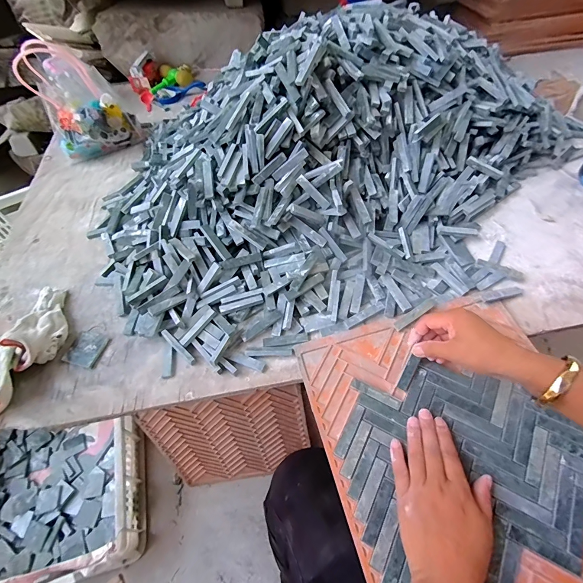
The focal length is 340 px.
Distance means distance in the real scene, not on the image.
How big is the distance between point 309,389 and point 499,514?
0.750ft

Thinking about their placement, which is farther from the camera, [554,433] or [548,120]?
[548,120]

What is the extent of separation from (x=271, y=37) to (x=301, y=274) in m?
0.416

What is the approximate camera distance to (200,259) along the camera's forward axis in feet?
1.674

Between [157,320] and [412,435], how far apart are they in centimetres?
35.7

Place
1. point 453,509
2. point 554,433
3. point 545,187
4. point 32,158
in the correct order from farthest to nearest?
point 32,158 > point 545,187 > point 554,433 > point 453,509

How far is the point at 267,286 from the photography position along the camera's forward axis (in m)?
0.491

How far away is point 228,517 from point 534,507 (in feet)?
1.941

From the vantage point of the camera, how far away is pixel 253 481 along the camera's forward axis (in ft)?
2.475

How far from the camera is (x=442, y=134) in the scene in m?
0.543

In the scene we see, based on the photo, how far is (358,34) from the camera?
0.527 meters

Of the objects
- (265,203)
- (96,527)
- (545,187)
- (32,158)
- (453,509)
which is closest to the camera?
(453,509)

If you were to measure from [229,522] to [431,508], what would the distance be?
1.786ft

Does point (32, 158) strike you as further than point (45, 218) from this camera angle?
Yes

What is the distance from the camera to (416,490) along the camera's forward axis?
0.336 m

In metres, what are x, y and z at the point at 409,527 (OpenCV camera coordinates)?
(0.112, 0.224, 0.321)

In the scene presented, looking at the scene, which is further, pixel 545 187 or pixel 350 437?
pixel 545 187

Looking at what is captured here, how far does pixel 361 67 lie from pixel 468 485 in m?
0.567

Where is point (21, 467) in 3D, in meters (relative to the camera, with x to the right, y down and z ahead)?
(-0.559, 0.364, 0.698)

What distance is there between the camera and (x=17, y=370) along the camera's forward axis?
0.417 metres

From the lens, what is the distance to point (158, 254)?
50.7 cm

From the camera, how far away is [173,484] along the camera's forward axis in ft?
2.411

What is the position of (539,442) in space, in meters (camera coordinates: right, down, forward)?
(0.269, 0.164, 0.367)
